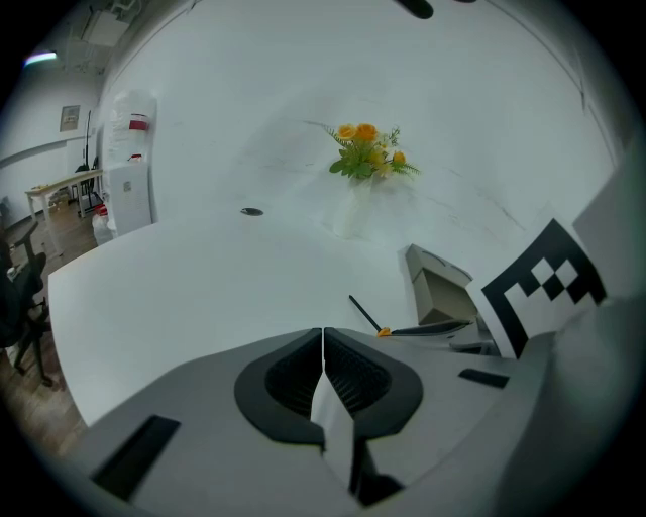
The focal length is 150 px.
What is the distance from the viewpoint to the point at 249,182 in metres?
0.49

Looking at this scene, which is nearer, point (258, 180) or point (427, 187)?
point (427, 187)

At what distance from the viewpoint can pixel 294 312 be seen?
17.5 cm

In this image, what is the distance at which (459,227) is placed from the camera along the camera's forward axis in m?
0.39

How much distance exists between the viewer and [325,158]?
40.8 centimetres

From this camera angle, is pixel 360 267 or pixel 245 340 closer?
pixel 245 340

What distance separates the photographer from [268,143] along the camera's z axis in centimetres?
41.8

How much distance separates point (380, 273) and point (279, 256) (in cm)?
21.2

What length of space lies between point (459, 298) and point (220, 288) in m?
0.48

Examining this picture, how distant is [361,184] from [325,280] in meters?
0.26

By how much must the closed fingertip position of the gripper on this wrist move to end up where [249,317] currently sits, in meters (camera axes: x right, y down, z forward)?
(-0.087, 0.012, 0.040)

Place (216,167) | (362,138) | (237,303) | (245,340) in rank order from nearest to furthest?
(245,340), (237,303), (362,138), (216,167)

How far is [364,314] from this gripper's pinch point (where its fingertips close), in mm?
107

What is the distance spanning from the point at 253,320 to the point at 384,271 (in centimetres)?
28.4

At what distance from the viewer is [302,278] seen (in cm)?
23.5

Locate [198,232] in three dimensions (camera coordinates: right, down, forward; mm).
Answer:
(-247, -48, 253)

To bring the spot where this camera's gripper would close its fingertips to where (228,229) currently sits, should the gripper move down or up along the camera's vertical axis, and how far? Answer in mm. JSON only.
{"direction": "up", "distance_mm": 112}

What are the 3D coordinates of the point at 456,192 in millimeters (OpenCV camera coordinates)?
(405, -196, 353)

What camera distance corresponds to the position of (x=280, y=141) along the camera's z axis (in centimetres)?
41.0

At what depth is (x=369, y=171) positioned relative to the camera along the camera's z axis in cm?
28.5

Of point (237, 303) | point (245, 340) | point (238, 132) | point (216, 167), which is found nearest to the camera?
point (245, 340)

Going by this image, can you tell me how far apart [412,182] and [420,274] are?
272 mm

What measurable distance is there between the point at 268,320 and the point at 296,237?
0.23 metres

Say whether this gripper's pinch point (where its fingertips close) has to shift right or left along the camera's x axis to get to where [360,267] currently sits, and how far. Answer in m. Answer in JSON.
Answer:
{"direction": "right", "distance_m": 0.074}

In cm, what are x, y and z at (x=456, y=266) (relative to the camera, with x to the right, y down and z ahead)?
(47.5, 3.2, 43.8)

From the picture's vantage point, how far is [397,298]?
0.832 feet
